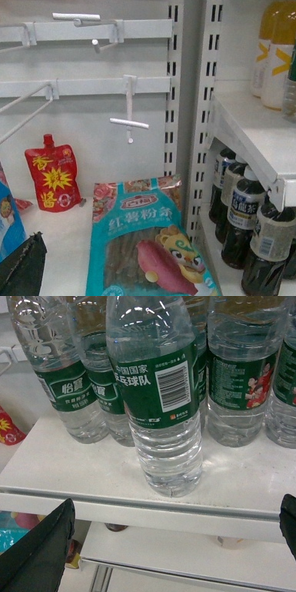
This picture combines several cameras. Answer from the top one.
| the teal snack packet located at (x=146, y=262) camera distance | 0.484 metres |
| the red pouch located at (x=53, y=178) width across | 0.095 metres |
